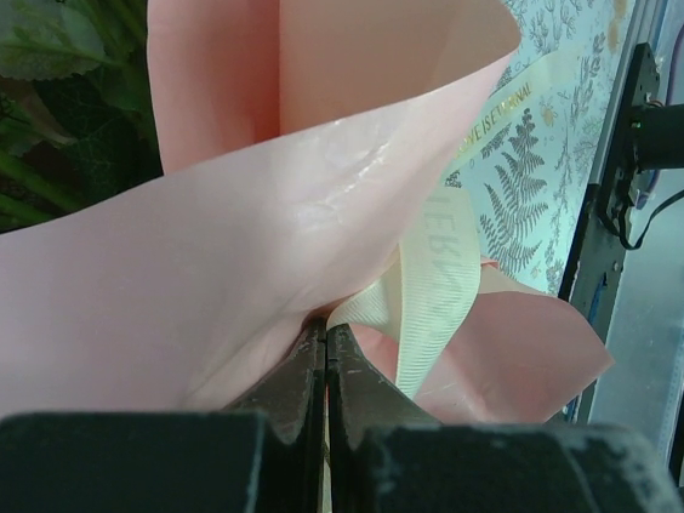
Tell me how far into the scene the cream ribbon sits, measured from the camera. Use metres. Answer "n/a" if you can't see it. 0.135 m
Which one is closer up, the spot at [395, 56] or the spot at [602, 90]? the spot at [395, 56]
